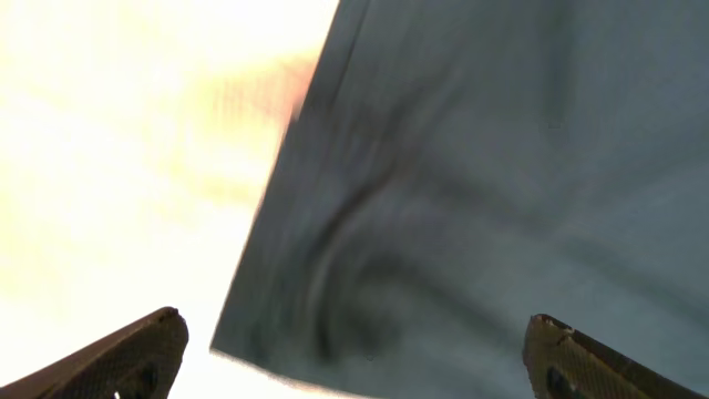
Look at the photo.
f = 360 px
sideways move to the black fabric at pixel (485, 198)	7.0 cm right.
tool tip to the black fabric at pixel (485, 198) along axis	10.2 cm.
